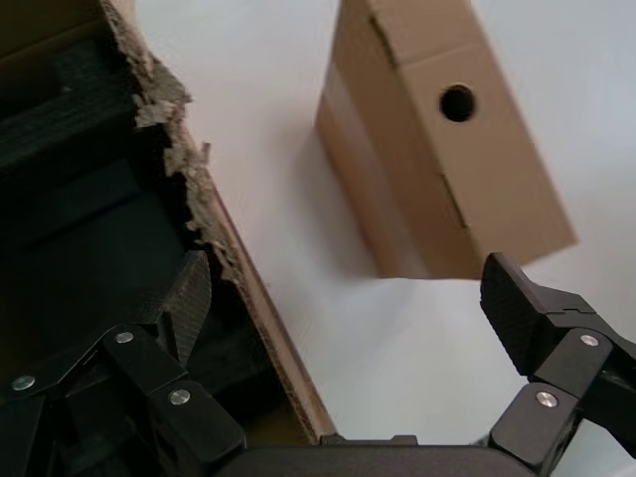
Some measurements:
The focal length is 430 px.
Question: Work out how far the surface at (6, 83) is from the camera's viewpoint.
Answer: It's about 15 inches away.

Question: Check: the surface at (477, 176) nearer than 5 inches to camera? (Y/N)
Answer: N.

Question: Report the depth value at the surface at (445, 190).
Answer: The surface at (445, 190) sits about 9 inches away.

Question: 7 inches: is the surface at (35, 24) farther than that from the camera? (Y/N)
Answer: Y.

